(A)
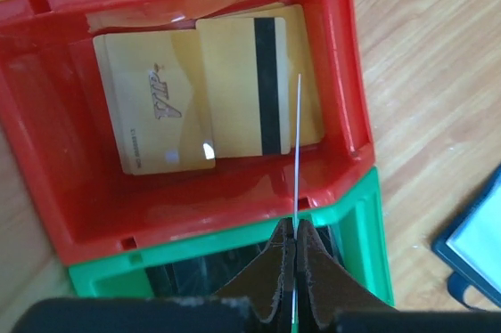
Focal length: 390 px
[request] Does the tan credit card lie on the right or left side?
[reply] left
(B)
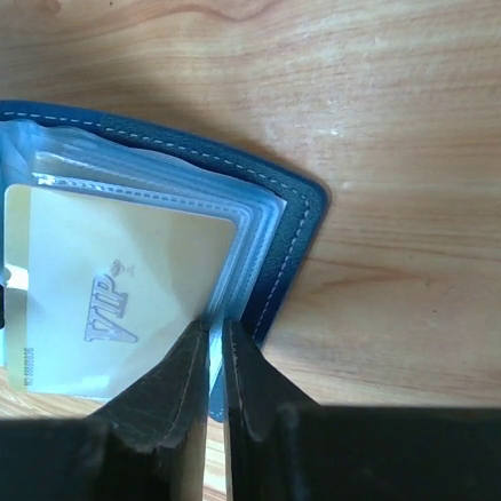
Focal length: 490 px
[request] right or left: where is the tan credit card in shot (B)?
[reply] left
